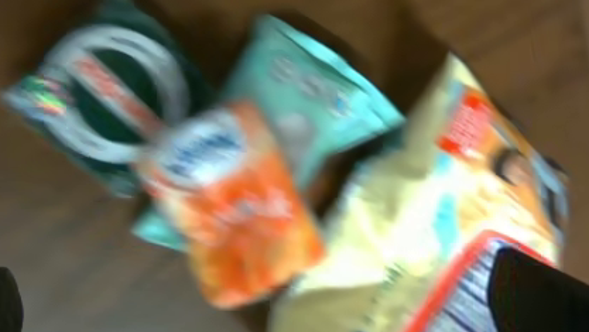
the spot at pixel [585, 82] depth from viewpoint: 0.360 m
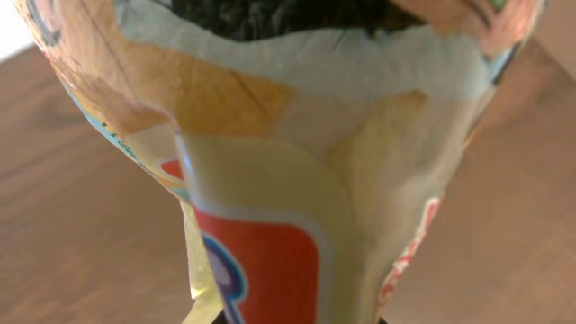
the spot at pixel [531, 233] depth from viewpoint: 0.274 m
